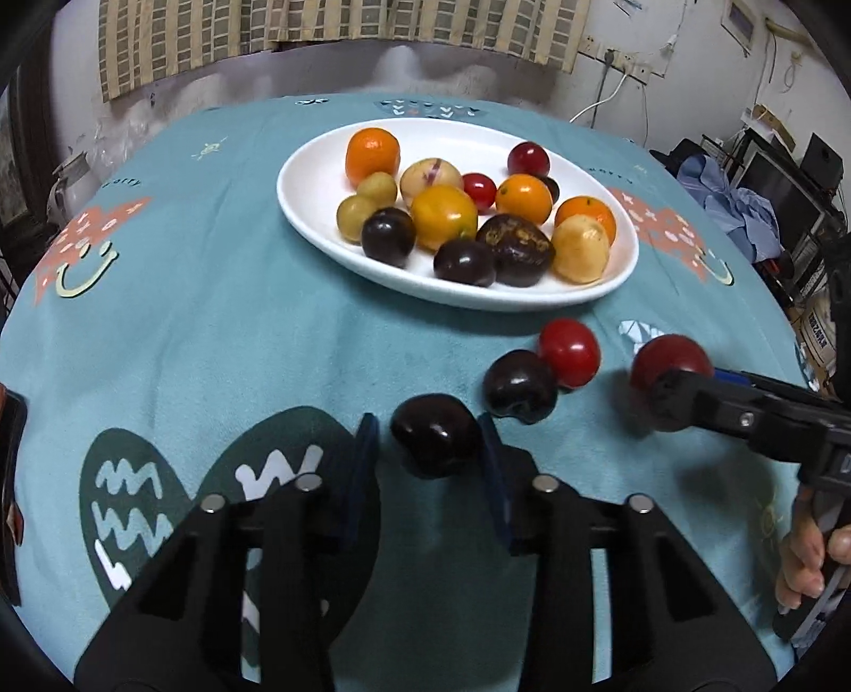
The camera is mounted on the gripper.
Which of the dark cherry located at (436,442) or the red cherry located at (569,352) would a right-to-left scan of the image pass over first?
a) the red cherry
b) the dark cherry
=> a
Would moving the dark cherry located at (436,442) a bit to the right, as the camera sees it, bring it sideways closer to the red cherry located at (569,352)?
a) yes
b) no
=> a
